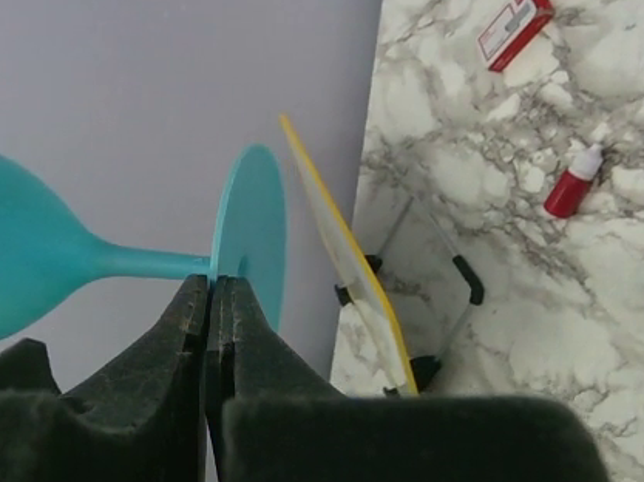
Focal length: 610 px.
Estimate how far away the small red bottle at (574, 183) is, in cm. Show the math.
Actual size ≈ 5.8 cm
Opposite edges: (554, 216), (598, 145)
Size in pixels = sqrt((598 - 554)^2 + (216 - 145)^2) = 84 px
Distance from the camera = focal length * actual size / size in pixels = 610 * 5.8 / 84 = 42.1 cm
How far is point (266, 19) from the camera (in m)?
0.741
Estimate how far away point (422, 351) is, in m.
0.612
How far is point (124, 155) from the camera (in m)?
0.719
